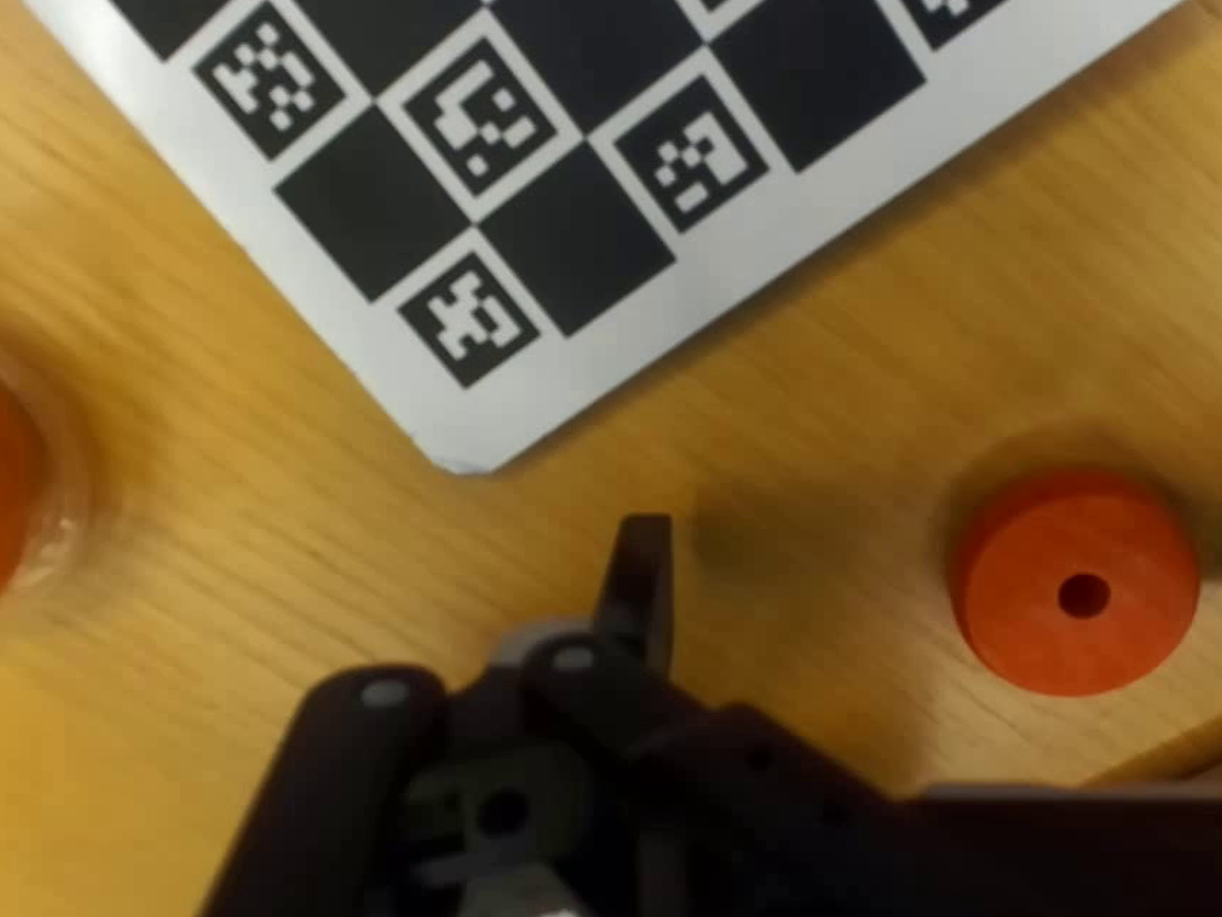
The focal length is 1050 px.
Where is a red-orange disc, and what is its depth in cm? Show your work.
Pixel: (1080, 634)
Edges: (949, 591), (1200, 574)
Size in the image = √((1200 − 949)² + (591 − 574)²) = 252 px
Actual size ≈ 3.8 cm
Distance from the camera = focal length × actual size ÷ size in the image = 1050 × 3.8 ÷ 252 = 15.8 cm
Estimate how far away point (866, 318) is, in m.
0.157
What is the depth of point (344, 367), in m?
0.162
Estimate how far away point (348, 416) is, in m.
0.165
